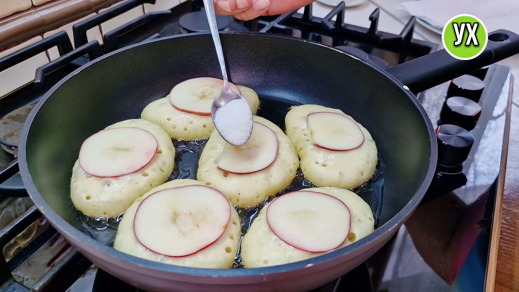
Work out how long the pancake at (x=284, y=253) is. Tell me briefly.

The overall length of the pancake at (x=284, y=253) works out to 9.9 centimeters.

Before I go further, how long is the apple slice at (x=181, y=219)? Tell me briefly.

Taking its longest dimension, the apple slice at (x=181, y=219) measures about 7.2 centimeters.

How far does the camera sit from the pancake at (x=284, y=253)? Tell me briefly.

From the viewpoint of this photo, the pancake at (x=284, y=253) is 29.6 centimeters away.

